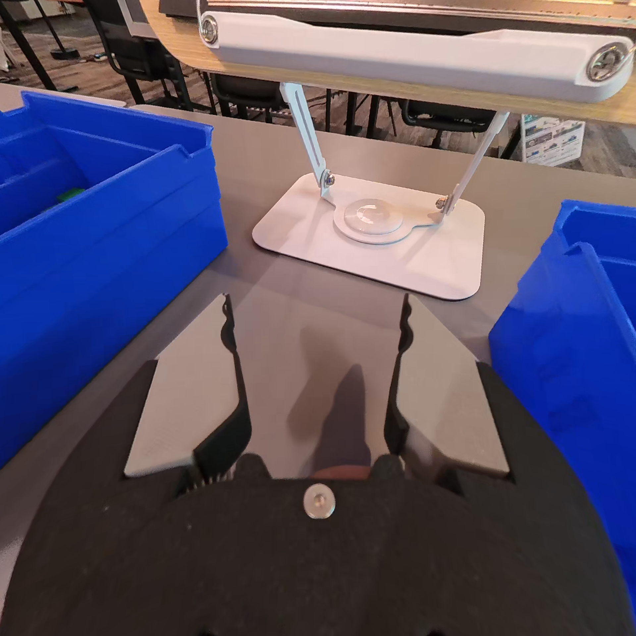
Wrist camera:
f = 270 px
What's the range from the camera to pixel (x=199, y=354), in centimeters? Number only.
9.0
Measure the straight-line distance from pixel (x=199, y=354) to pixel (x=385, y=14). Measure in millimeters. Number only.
180
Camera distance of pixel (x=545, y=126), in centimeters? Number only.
157.4
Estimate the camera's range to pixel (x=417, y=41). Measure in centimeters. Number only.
12.0
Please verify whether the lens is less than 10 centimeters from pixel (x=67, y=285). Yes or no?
No.
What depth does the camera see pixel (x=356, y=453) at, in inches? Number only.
6.2
